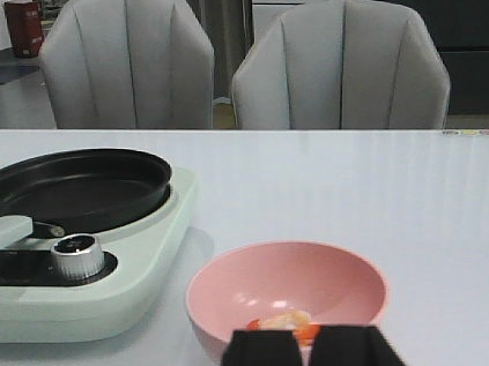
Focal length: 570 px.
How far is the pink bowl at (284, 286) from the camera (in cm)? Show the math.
Physical size ≈ 13.2 cm
Opposite edges: (187, 311), (377, 269)
Apparent size = sqrt((377 - 187)^2 + (311 - 269)^2) = 195 px
Distance from the camera = focal length * physical size / apparent size = 570 * 13.2 / 195 = 38.6 cm
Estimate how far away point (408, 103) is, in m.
1.26
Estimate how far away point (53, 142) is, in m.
0.86
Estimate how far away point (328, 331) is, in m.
0.11
